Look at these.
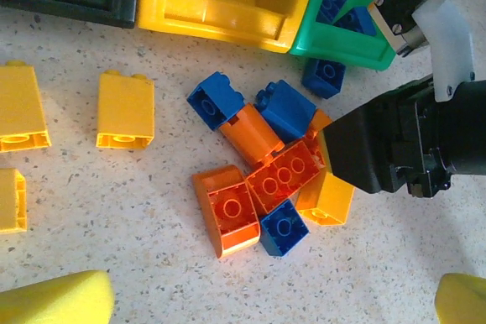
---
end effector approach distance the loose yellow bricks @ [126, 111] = 4.8 inches
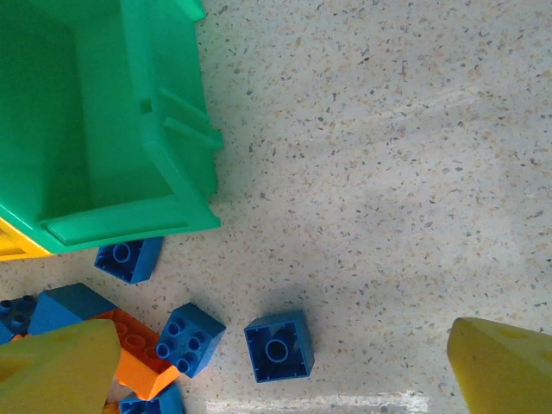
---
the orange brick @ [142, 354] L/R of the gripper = left
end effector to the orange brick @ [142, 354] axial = 3.2 inches
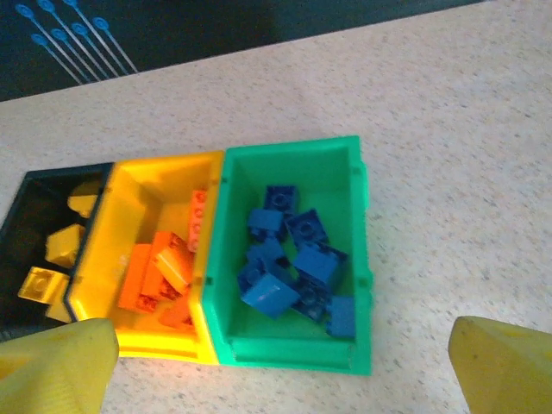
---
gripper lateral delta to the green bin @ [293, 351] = 0.4 inches right
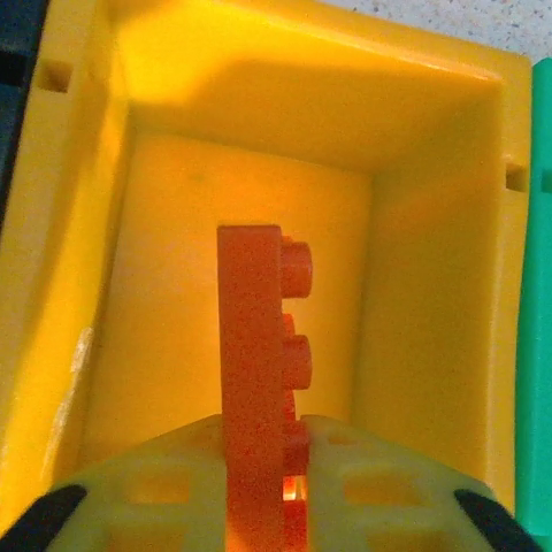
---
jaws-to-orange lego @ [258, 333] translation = 0.1 inches left, 1.3 inches up, 0.4 inches back
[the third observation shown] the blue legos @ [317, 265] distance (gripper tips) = 6.7 inches
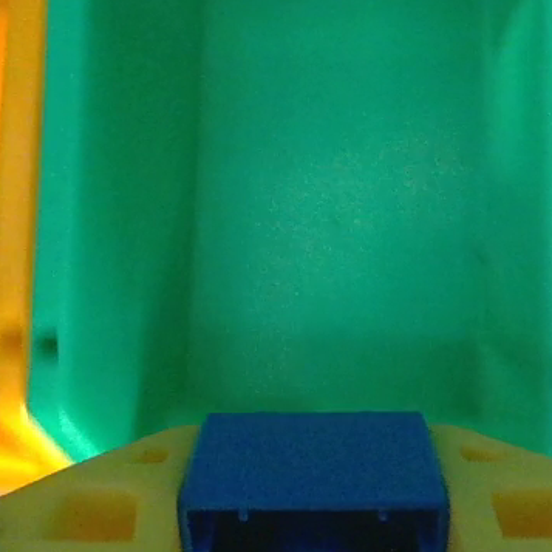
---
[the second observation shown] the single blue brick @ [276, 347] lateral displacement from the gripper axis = 0.1 inches left
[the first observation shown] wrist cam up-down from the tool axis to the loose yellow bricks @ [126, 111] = 0.6 inches up
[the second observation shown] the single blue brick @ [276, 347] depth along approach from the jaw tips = 2.8 inches
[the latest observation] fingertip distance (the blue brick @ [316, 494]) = 1.0 inches
